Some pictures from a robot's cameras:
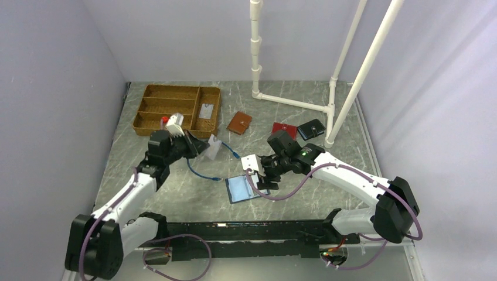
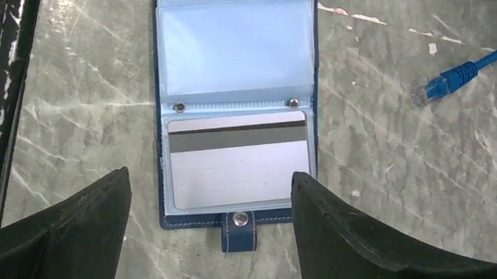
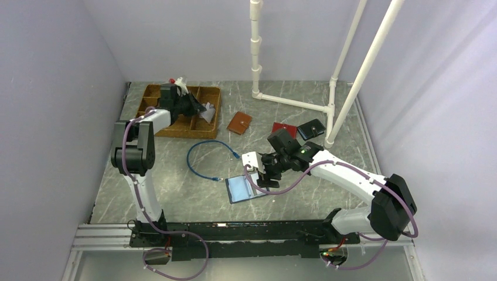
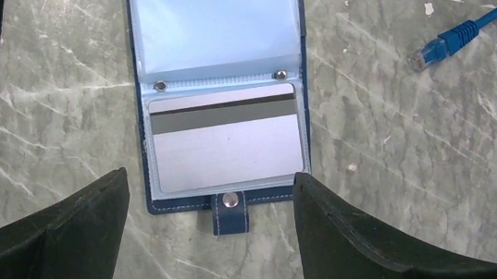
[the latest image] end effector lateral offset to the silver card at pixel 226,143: Right by 0.7 centimeters
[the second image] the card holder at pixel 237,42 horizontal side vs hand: Right
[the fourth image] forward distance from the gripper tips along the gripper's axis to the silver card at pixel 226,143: 6.6 centimeters
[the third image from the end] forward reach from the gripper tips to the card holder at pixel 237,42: 11.4 centimeters
